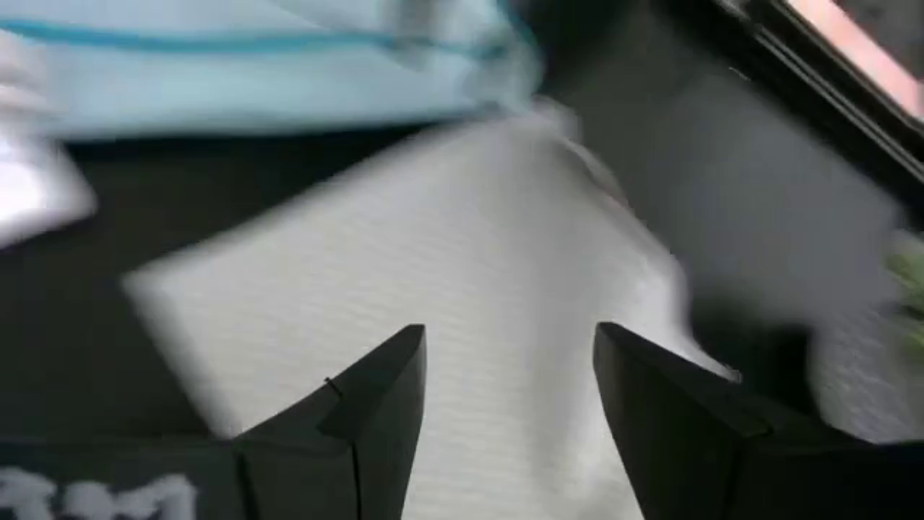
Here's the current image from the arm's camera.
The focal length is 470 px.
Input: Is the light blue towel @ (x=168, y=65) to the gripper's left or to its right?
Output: Left
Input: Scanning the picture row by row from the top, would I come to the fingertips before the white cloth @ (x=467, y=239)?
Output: No
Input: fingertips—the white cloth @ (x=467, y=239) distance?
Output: 10.5 centimetres
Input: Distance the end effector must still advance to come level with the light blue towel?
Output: 7.9 centimetres
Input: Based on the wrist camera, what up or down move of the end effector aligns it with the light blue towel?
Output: 6.3 centimetres up
